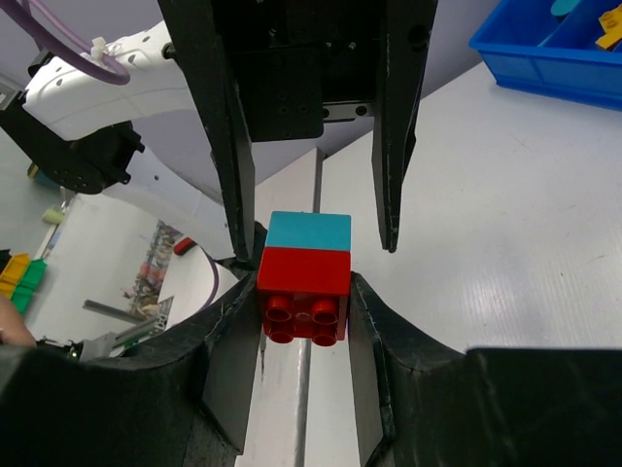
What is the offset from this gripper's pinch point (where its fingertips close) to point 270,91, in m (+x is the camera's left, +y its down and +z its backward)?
(0.017, -0.084, -0.029)

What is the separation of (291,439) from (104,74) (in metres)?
0.48

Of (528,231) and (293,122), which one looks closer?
(293,122)

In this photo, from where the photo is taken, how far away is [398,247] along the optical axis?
0.54m

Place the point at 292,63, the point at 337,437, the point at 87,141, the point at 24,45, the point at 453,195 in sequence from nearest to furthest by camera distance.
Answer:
the point at 292,63 → the point at 87,141 → the point at 337,437 → the point at 453,195 → the point at 24,45

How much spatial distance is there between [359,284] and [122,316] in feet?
7.54

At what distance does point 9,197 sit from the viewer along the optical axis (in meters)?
2.23

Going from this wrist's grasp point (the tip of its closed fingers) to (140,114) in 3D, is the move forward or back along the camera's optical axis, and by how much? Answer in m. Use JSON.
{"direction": "forward", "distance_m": 0.186}

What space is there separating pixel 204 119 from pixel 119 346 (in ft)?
3.58

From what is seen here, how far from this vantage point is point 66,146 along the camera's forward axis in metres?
0.37

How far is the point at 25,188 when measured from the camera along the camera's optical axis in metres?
2.30

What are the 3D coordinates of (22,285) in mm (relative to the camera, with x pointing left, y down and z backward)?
(1601, 293, -2041)

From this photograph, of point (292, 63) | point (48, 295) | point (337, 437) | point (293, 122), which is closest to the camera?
point (292, 63)

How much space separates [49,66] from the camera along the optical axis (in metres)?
0.35

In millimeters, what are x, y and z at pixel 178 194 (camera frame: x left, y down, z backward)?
(180, -48, -489)

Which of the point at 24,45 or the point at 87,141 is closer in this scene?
the point at 87,141

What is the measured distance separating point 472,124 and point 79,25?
2.112 feet

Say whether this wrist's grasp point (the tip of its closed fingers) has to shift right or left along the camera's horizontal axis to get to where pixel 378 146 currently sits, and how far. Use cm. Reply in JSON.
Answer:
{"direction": "right", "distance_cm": 2.9}

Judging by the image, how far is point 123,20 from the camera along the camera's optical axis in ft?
1.97

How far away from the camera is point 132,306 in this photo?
87.77 inches

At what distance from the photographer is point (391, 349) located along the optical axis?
7.4 centimetres

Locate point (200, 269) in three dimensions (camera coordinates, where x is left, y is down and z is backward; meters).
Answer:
(0.296, 0.097, -0.956)

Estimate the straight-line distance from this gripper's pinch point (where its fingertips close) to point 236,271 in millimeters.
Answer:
464

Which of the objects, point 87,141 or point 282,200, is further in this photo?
point 282,200

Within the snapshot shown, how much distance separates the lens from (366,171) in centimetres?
67.5

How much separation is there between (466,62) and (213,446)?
69.5cm

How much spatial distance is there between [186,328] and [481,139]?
52.8 cm
